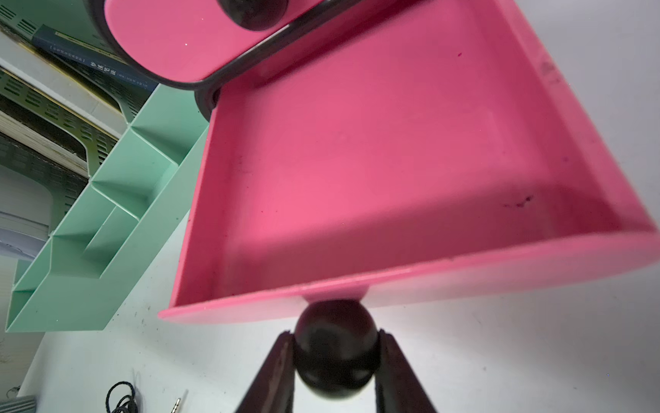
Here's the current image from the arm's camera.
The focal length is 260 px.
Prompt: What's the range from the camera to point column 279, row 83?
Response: The distance between the lens and point column 279, row 83 is 178 millimetres.

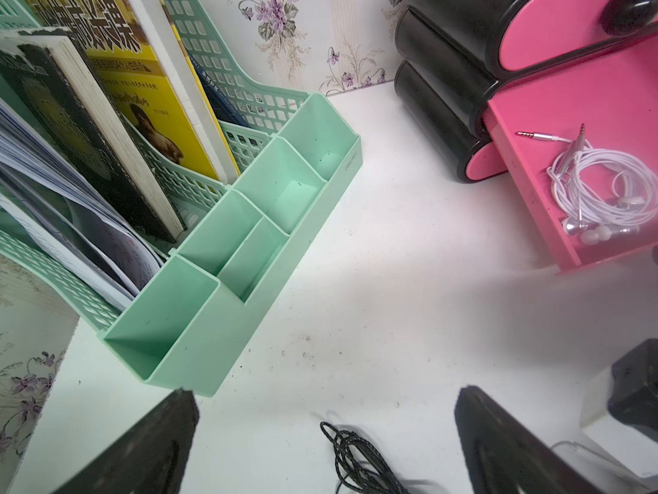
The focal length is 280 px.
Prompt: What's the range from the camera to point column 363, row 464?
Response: The distance between the lens and point column 363, row 464 is 220 millimetres.

